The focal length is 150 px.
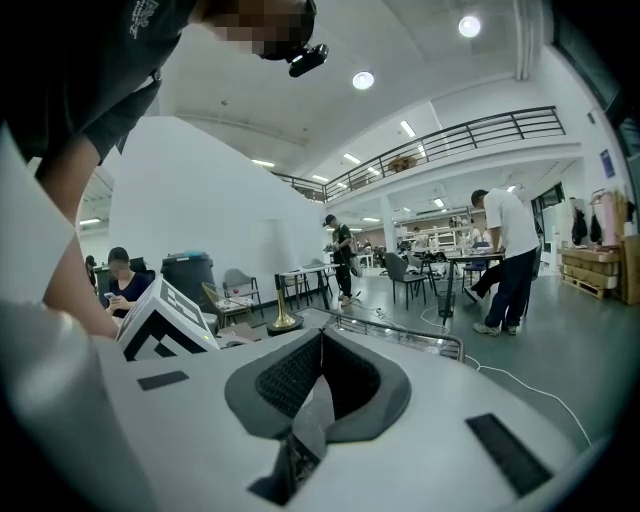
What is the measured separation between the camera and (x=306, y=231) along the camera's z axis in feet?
10.848

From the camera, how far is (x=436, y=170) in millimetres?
2743

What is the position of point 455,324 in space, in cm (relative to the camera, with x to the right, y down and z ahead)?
(144.2, 75.2, 124.7)

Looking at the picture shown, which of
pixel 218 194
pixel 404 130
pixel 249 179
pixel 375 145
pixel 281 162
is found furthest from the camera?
pixel 281 162

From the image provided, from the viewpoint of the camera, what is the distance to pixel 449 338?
0.951 ft

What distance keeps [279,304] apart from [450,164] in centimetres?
418.7

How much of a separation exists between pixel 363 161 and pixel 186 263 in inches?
314.23

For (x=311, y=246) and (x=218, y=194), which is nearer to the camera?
(x=218, y=194)

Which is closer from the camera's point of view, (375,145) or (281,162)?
(375,145)

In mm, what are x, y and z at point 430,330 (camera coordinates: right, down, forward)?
(1112, 776, 1276)

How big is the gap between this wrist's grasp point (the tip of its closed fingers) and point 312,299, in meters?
2.879

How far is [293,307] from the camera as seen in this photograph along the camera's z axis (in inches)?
96.44

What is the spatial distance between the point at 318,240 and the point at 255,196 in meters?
1.677

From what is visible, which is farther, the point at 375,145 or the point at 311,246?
the point at 375,145

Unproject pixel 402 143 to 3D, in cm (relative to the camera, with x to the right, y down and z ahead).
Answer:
(345.5, -483.9, 523.5)

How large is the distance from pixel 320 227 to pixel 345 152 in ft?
15.322

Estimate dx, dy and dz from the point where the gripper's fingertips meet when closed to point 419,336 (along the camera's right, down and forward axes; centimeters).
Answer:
(26.8, 16.6, 23.2)

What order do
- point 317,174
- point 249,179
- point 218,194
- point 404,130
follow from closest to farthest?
point 218,194 < point 249,179 < point 404,130 < point 317,174

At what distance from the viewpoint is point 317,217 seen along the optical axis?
3586 millimetres

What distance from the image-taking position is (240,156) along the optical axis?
7.628 feet

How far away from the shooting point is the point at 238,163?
2299 millimetres

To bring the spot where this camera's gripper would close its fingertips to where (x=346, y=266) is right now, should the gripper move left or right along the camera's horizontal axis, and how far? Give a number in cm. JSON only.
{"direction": "right", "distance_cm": 40.6}

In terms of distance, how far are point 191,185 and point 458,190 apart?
623.9cm

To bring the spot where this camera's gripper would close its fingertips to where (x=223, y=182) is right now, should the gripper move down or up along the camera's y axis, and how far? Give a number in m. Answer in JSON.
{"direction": "up", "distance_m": 1.262}

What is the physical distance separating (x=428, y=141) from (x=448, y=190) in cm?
150.7

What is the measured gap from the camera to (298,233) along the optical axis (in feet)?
10.356

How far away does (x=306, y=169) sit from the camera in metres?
6.589
